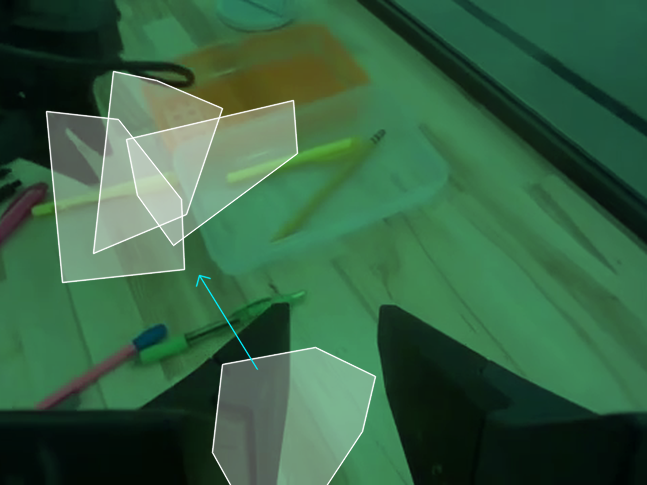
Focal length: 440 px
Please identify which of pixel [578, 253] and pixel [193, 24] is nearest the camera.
Pixel [578, 253] is in front.
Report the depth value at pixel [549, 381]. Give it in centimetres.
Close to 32.7 centimetres.
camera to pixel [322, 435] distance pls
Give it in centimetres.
It's 29.7 centimetres away.
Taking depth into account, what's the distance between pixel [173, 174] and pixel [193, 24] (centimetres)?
approx 26.0 centimetres
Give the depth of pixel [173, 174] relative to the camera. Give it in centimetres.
It's 40.4 centimetres away.
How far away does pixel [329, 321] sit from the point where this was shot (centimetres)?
Close to 34.2 centimetres.
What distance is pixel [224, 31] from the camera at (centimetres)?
Depth: 54.3 centimetres.
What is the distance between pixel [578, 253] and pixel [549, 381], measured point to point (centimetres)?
Just about 12.3 centimetres.
